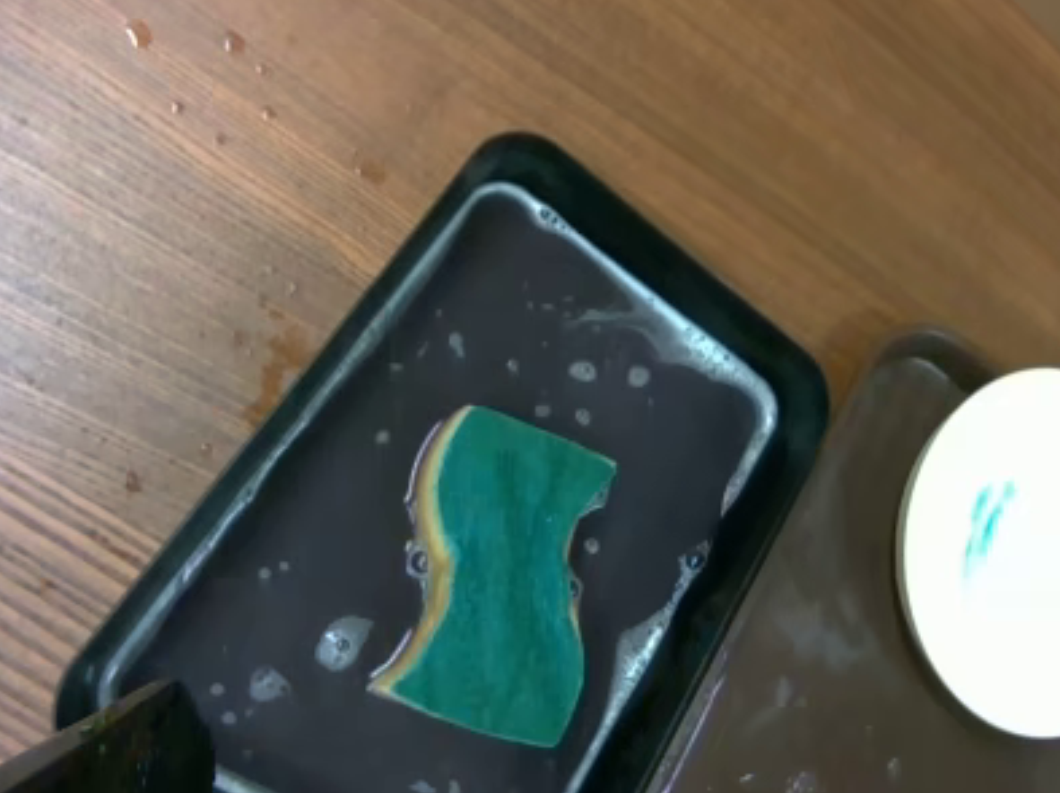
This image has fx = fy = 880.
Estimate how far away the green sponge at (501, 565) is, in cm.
34.8
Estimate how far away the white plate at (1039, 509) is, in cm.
45.7
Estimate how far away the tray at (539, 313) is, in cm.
34.8
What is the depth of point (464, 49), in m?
0.383
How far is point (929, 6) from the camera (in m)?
0.506
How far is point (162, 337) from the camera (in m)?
0.318
